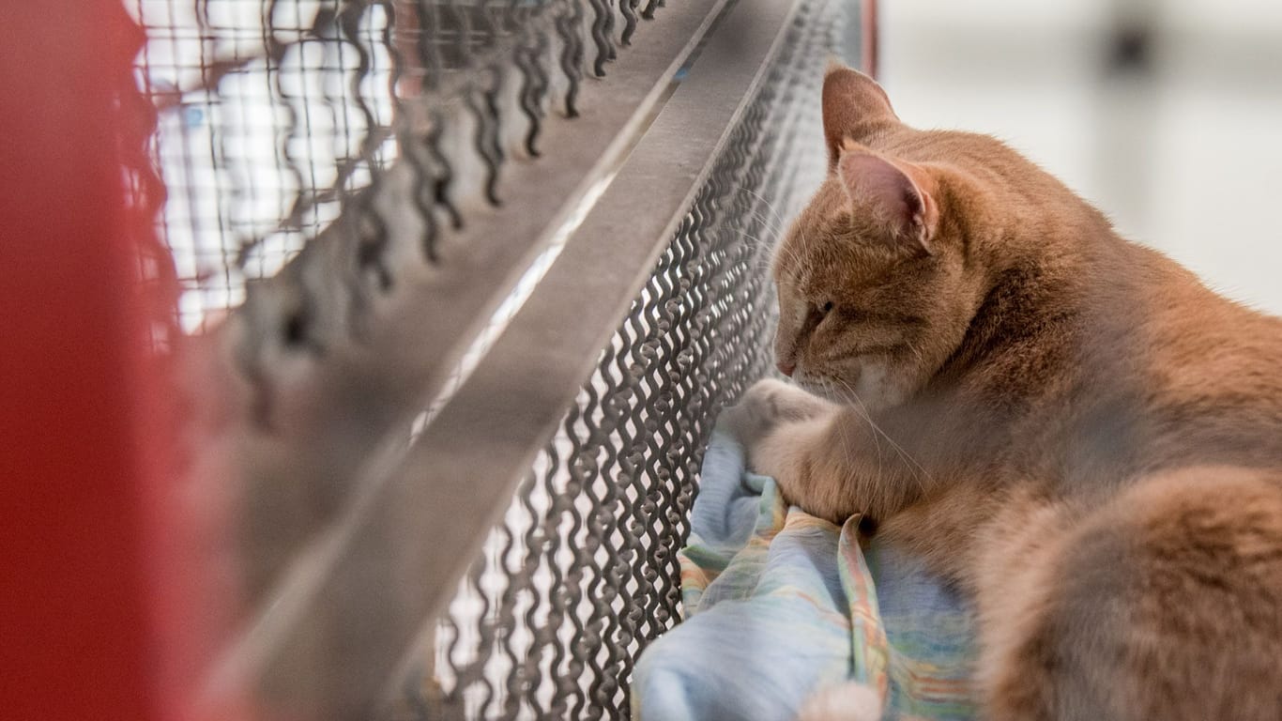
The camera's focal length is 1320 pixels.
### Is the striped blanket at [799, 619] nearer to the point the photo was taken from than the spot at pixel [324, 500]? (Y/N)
N

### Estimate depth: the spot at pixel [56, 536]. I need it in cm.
29.8cm

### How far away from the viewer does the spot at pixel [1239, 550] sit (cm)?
43.8cm

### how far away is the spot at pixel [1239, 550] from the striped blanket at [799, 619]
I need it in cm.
15.5cm

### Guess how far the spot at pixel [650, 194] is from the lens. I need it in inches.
19.5in

